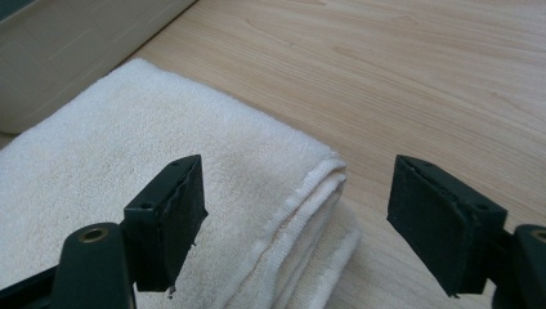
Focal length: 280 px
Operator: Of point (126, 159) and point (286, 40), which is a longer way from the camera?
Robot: Point (286, 40).
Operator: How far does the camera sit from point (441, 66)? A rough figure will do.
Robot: 21 centimetres.
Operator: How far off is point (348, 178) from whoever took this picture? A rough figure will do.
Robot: 17 centimetres.
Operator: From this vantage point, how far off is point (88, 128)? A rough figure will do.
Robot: 13 centimetres.
